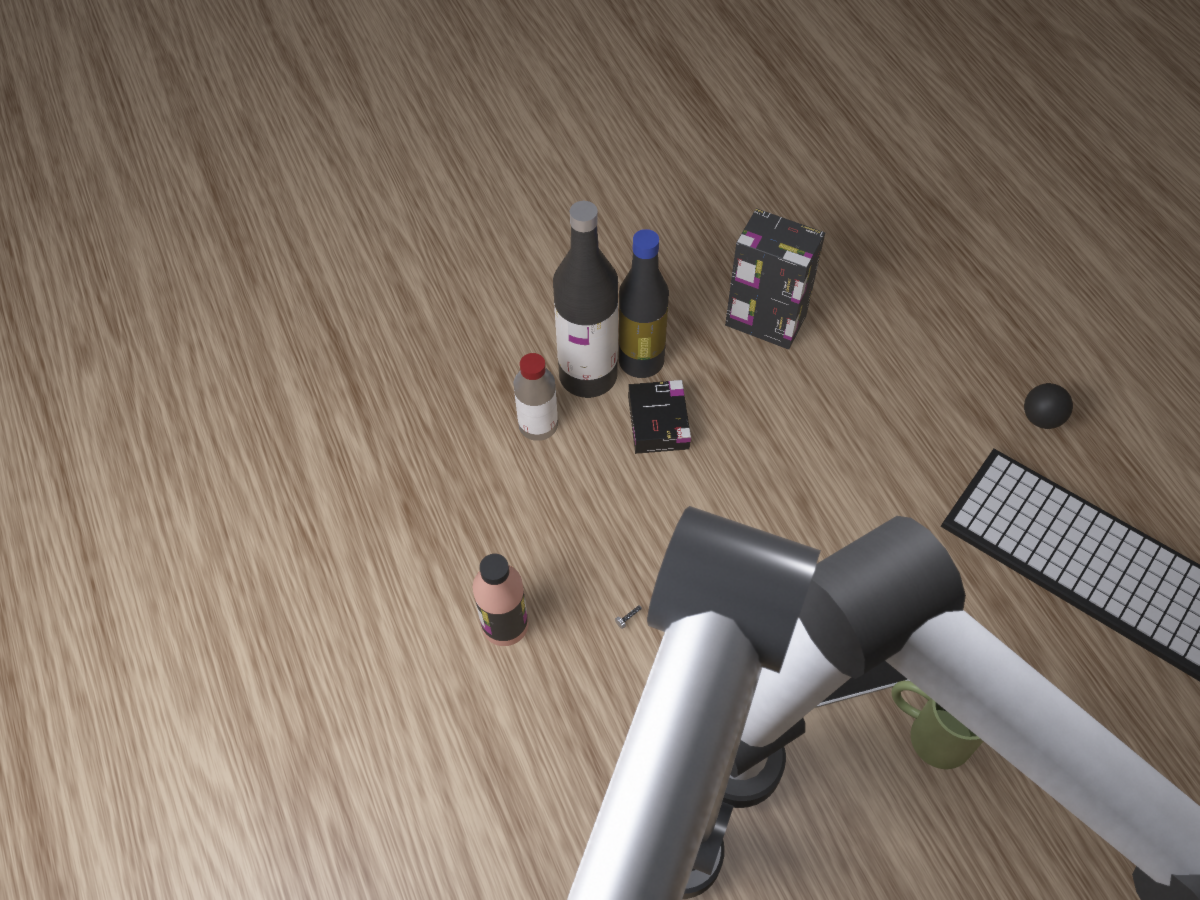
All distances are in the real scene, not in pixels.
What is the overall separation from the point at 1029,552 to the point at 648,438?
464 millimetres

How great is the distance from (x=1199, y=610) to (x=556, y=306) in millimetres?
807

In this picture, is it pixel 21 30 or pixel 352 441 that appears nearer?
pixel 352 441

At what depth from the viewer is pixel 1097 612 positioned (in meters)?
1.312

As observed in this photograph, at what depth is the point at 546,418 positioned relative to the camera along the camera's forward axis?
1417 millimetres

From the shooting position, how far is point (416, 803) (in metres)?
1.219

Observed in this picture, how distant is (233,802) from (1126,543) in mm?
1040

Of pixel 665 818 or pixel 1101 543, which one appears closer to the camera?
pixel 665 818

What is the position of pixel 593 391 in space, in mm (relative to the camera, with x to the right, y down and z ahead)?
(-8, -74, 1477)

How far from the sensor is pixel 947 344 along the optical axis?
5.012 ft

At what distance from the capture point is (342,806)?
1.218 m

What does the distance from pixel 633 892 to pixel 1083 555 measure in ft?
3.213

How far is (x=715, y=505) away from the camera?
4.605 ft

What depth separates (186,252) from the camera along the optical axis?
162.2 cm

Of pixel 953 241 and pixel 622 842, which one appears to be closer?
pixel 622 842

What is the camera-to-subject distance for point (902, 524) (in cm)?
73.6

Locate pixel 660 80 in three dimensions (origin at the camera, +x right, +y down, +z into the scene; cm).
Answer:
(9.4, -57.1, 179.8)

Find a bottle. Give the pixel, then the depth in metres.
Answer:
(586, 310), 1.336 metres
